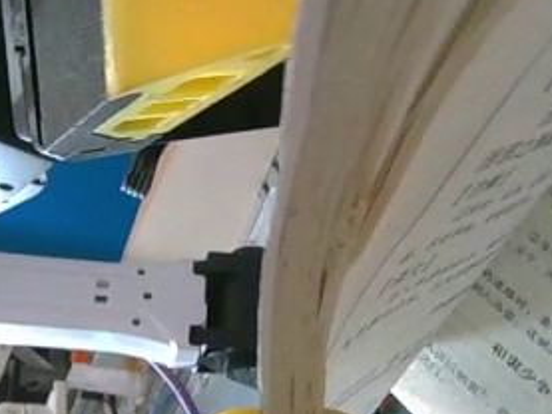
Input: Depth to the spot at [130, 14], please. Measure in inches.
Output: Approx. 4.6 in
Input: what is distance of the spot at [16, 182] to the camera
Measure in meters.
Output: Approx. 0.309 m
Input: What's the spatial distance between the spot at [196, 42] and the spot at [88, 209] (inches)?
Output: Approx. 27.9 in
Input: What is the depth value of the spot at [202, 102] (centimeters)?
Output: Approx. 14.0 cm
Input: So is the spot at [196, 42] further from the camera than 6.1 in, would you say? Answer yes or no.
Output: No
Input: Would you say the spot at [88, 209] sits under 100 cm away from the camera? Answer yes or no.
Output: Yes
